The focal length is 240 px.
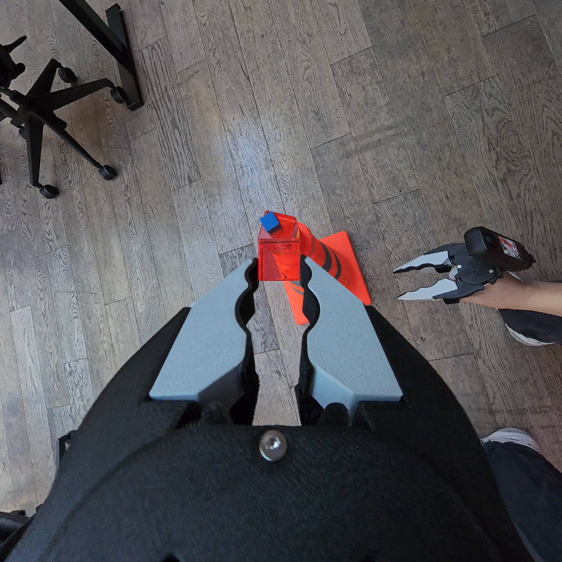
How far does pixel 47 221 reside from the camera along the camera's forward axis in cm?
129.0

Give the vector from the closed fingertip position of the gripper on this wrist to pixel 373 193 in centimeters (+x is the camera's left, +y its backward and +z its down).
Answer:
(-35.2, -74.8, -31.8)

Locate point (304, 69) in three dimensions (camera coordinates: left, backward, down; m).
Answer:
(-0.098, -0.979, -0.880)

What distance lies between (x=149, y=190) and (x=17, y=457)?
63.66 inches

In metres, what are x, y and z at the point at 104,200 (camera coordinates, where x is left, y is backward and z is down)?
(0.898, -1.201, -0.411)

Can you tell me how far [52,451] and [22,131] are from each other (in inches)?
67.38

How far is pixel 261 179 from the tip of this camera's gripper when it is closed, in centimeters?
95.6

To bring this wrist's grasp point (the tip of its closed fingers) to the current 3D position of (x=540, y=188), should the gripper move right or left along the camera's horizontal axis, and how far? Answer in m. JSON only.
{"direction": "right", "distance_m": 0.855}

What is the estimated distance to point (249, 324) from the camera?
0.996 meters

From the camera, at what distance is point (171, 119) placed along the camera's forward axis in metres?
1.123

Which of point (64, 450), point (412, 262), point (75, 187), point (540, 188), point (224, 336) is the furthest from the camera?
point (75, 187)

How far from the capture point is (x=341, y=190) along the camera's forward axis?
929mm

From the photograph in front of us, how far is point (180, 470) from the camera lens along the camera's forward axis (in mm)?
47

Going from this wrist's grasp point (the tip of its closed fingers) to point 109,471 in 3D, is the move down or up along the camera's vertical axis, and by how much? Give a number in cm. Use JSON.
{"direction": "down", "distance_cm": 5.4}

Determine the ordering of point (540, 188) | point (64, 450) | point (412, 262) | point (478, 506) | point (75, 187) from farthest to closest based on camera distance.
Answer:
point (75, 187)
point (64, 450)
point (540, 188)
point (412, 262)
point (478, 506)

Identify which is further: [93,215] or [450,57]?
[93,215]

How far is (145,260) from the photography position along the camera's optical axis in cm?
113.2

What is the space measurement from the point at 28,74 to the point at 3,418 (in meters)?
1.970

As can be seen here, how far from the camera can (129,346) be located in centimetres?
113.7

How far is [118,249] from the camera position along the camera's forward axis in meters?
1.172

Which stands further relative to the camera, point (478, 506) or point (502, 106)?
point (502, 106)

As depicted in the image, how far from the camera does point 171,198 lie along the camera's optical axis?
1.109 metres

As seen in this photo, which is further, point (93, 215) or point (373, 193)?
point (93, 215)

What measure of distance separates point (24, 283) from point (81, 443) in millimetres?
1873

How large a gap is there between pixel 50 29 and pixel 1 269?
4.577ft

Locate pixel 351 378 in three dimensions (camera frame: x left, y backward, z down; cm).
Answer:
(-2.0, -6.7, 2.8)
